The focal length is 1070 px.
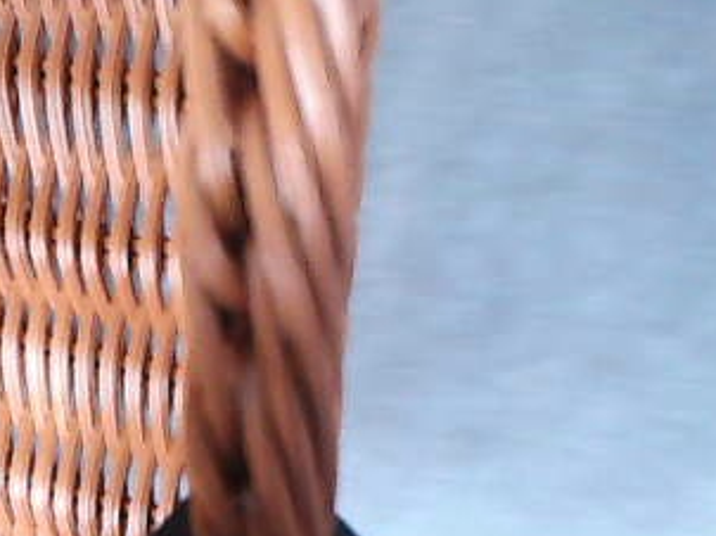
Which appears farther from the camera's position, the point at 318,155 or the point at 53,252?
the point at 53,252

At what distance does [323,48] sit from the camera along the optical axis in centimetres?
8.8

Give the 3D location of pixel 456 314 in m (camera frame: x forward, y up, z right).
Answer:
(0.283, -0.012, 0.026)

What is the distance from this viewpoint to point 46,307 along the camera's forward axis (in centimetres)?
18.2

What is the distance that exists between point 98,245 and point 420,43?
12.6cm

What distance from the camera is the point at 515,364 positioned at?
28.2 cm

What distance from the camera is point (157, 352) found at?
0.174 meters

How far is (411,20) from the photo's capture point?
0.898 ft

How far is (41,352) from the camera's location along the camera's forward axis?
0.600 ft

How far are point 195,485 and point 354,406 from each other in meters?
0.196

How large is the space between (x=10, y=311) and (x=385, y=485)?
0.455 feet

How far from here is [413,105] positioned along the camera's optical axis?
0.277 meters

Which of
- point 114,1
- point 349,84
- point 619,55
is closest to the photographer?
point 349,84

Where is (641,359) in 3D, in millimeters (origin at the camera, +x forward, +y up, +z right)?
(276, -23, 71)

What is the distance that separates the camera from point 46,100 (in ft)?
0.581

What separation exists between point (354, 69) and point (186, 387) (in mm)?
32

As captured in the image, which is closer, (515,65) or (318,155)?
(318,155)

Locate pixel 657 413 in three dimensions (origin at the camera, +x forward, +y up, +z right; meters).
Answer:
(0.277, -0.037, 0.076)

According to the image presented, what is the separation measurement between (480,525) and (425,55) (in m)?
0.125

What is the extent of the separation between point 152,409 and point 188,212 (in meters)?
0.087

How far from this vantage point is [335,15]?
88 millimetres

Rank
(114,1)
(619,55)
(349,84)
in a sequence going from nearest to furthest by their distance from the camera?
(349,84) → (114,1) → (619,55)

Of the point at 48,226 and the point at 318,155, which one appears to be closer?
the point at 318,155
